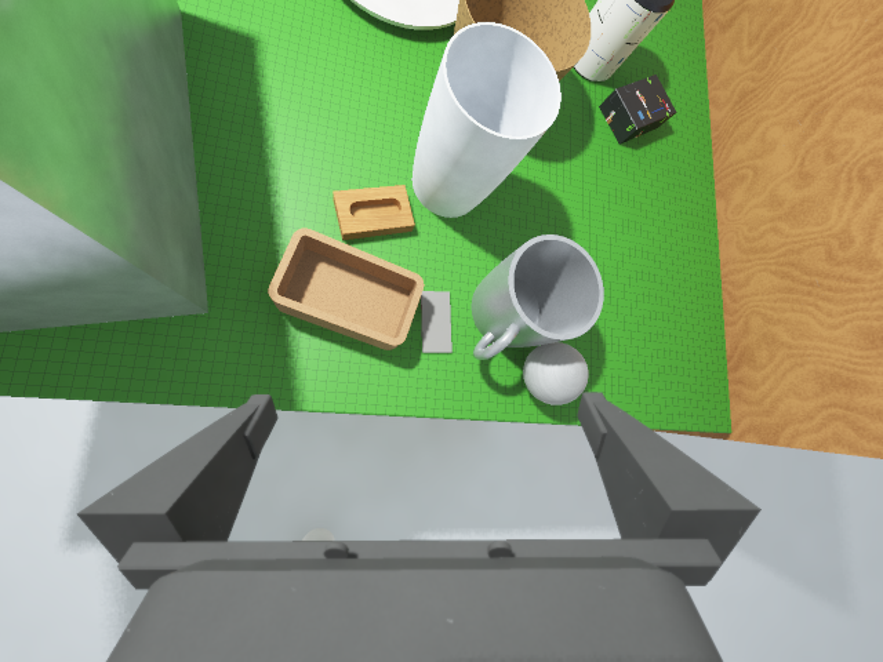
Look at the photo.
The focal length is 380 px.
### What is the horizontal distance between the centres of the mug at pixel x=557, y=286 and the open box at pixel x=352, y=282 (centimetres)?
18

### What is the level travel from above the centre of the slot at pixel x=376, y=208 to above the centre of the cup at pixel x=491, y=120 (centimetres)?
10

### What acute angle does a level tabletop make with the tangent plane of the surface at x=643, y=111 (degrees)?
0

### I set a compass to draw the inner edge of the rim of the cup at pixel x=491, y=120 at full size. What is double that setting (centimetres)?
10

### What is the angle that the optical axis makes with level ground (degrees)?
72

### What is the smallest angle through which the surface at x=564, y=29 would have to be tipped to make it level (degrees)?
81

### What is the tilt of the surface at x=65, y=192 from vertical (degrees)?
0

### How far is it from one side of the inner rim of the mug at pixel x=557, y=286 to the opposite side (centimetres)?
9

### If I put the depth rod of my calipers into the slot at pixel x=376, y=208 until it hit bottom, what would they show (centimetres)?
1

